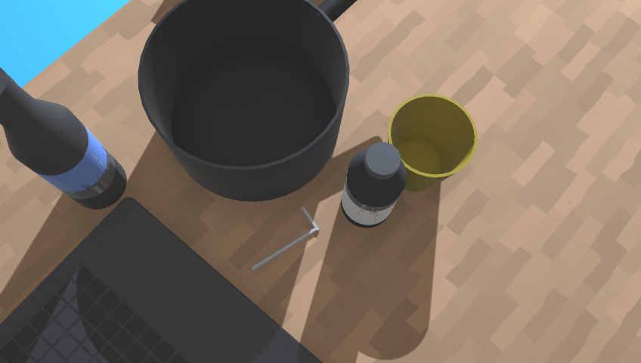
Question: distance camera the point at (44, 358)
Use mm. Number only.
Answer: 548

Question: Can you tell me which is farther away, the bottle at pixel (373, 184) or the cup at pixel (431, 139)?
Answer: cup

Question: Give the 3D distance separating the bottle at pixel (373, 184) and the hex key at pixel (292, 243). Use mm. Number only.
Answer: 139

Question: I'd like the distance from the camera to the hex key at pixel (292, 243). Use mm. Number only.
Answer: 598

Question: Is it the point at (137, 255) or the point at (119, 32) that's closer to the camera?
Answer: point at (137, 255)

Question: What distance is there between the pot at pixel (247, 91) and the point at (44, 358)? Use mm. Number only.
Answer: 346

